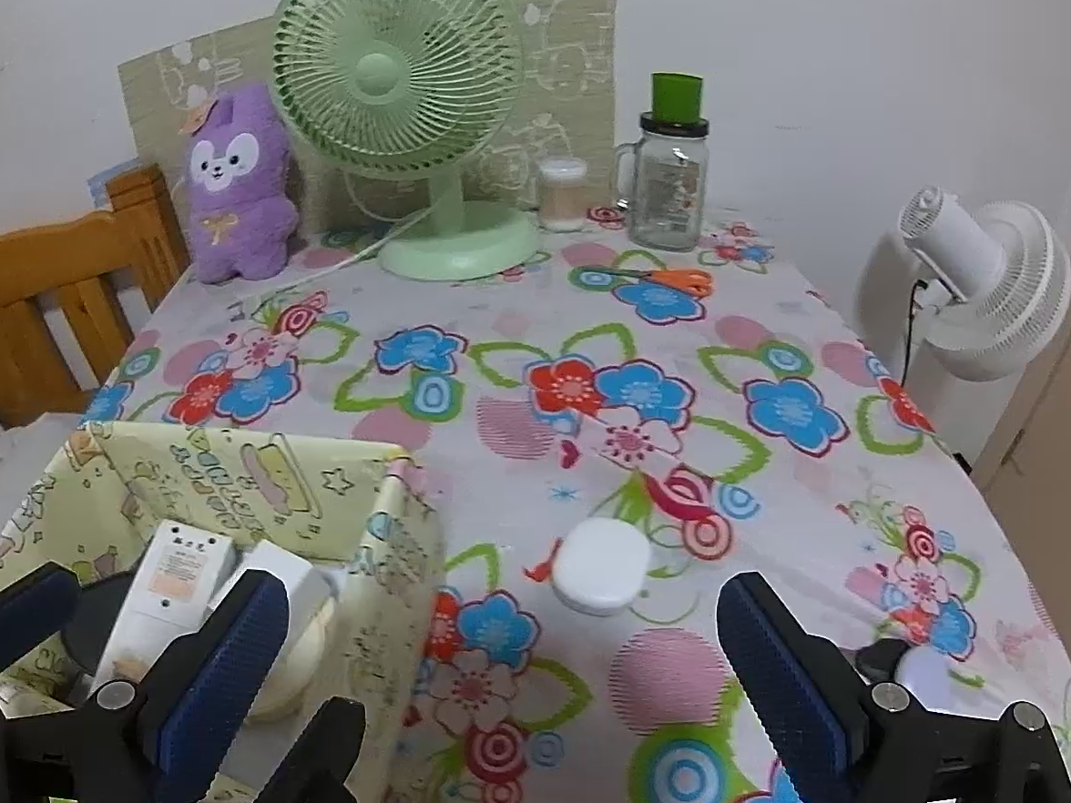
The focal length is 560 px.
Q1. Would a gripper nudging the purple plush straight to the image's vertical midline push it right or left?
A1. right

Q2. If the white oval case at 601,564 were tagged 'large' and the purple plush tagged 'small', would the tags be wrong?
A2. yes

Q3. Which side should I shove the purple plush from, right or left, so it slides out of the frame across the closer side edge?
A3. right

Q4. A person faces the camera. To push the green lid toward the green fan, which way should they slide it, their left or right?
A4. right

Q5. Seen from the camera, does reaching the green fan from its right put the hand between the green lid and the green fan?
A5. yes

